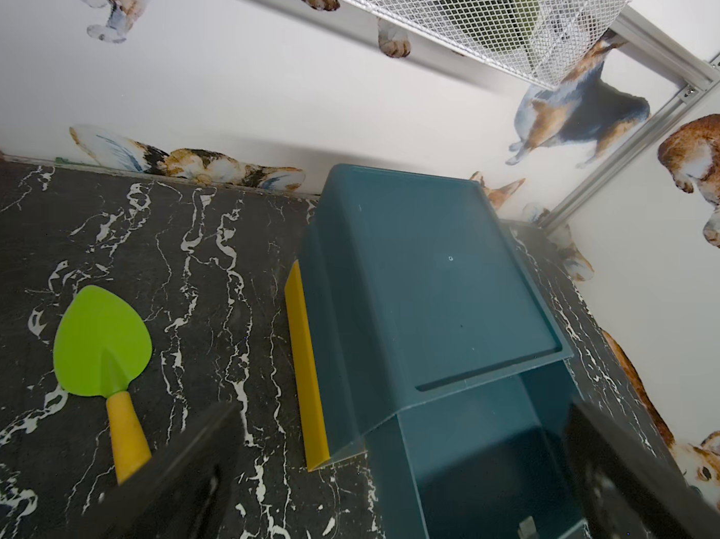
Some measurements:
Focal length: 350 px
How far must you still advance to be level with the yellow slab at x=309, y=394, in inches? 7 inches
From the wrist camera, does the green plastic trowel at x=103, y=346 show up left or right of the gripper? Left
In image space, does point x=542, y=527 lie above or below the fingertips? Below
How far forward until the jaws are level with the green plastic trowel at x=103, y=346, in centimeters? 19 centimeters
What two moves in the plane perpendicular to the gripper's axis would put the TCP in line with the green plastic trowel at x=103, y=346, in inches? Left by 12 inches; down by 6 inches
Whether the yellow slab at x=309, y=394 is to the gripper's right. No
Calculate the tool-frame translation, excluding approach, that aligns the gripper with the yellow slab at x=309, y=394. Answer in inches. Left by 4 inches; down by 8 inches
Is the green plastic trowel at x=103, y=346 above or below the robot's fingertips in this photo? Above
